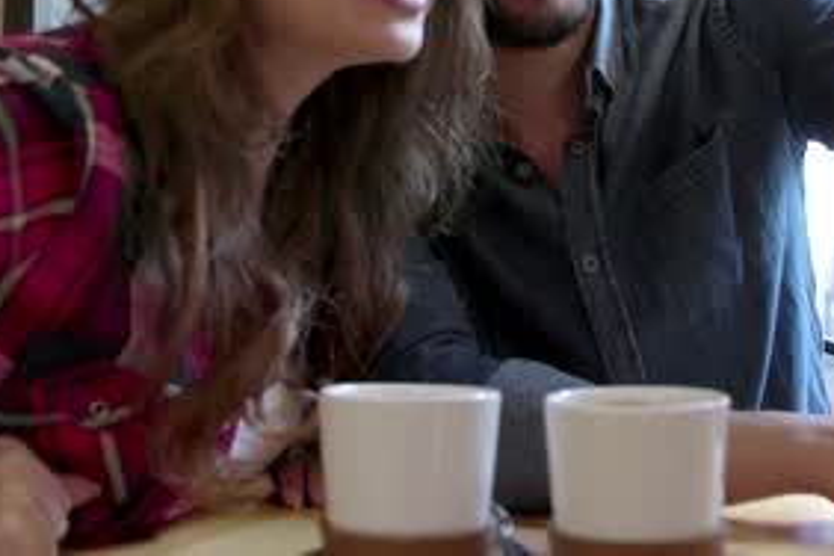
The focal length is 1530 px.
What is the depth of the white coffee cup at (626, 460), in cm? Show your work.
Edge pixels: (548, 468), (726, 468)
Actual size ≈ 7.4 cm
Size in pixels = 726 - 548 = 178 px
Depth = focal length · actual size / size in pixels = 1530 · 7.4 / 178 = 63.6 cm
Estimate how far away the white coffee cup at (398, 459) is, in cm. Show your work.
Edge pixels: (321, 466), (496, 466)
Actual size ≈ 7.5 cm
Size in pixels = 496 - 321 = 175 px
Depth = focal length · actual size / size in pixels = 1530 · 7.5 / 175 = 65.6 cm
